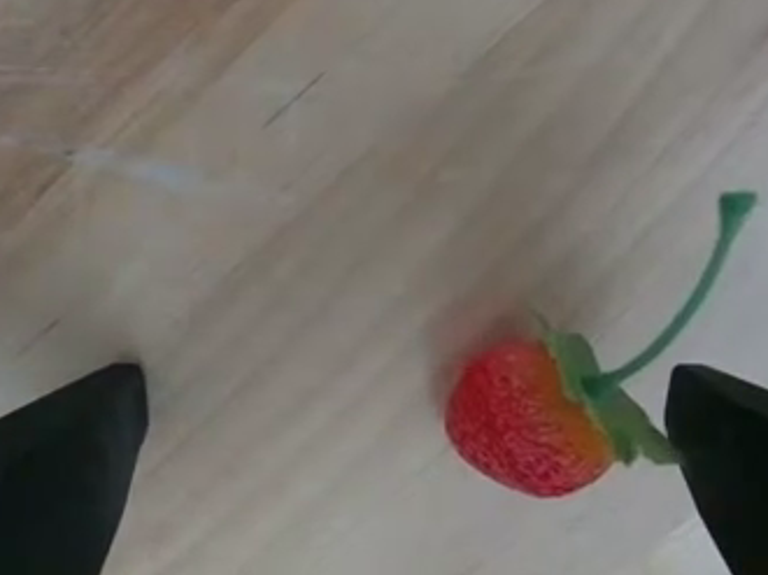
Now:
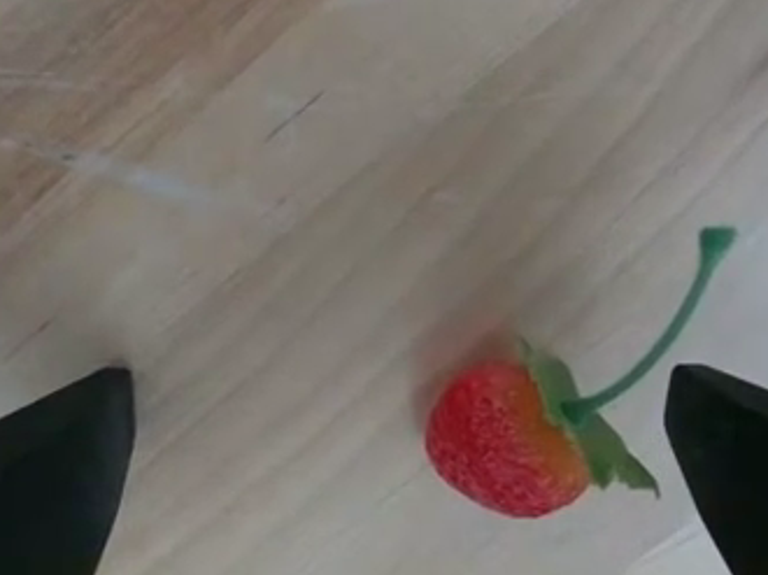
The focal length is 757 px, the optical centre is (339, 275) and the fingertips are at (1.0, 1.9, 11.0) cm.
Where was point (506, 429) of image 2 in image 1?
[525, 408]
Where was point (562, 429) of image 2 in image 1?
[582, 406]
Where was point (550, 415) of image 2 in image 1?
[570, 392]
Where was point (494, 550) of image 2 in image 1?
[519, 531]
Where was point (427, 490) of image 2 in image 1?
[449, 471]
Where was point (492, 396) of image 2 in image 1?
[510, 375]
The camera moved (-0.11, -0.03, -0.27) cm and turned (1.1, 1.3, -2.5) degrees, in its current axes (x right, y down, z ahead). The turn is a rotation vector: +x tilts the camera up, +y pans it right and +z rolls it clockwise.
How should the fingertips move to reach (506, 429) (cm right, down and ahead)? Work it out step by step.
In image 1: (525, 408)
Lens distortion: small
Corrected for the turn = (525, 408) rotated by (-1.1, -1.3, 2.5) degrees = (501, 430)
Disparity in x = 501 - 506 = -5 px, too small to triangulate
Depth by eye ≈ 10.7 cm
Right of the camera = (x - centre x) × depth / focal length = (506 - 339) × 10.7 / 757 = 2.4 cm
Down from the camera = (y - centre y) × depth / focal length = (429 - 275) × 10.7 / 757 = 2.2 cm
Offset = (right, down, depth) - fingertips = (2.4, 2.2, 10.7) - (1.0, 1.9, 11.0) = (1.4, 0.3, -0.3) cm
Between the fingers? yes
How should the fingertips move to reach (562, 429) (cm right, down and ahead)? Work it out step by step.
In image 1: (582, 406)
Lens distortion: small
Corrected for the turn = (582, 406) rotated by (-1.1, -1.3, 2.5) degrees = (558, 430)
Disparity in x = 558 - 562 = -4 px, too small to triangulate
Depth by eye ≈ 10.8 cm
Right of the camera = (x - centre x) × depth / focal length = (562 - 339) × 10.8 / 757 = 3.2 cm
Down from the camera = (y - centre y) × depth / focal length = (429 - 275) × 10.8 / 757 = 2.2 cm
Offset = (right, down, depth) - fingertips = (3.2, 2.2, 10.8) - (1.0, 1.9, 11.0) = (2.2, 0.3, -0.2) cm
Between the fingers? maybe
